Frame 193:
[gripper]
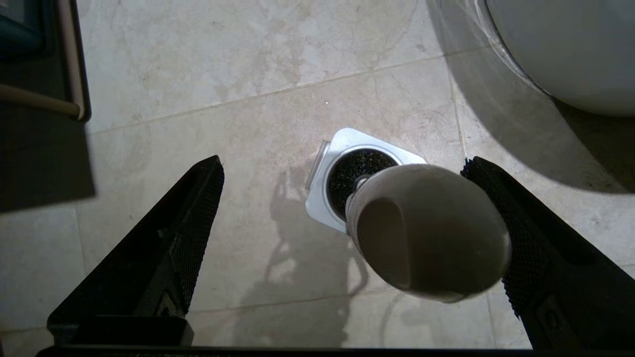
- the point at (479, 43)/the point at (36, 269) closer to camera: The point at (479, 43).
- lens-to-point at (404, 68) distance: 437 millimetres.
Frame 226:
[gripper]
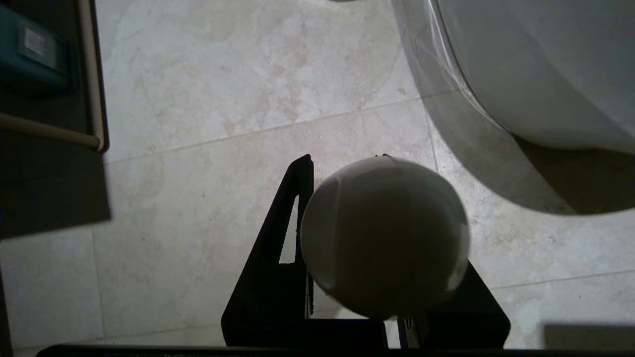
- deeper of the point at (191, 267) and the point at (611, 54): The point at (191, 267).
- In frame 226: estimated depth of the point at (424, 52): 507 millimetres.
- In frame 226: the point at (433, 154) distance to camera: 497 millimetres.
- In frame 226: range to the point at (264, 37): 547 millimetres.
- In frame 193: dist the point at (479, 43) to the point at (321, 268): 372 millimetres.
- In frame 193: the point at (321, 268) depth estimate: 458 millimetres.
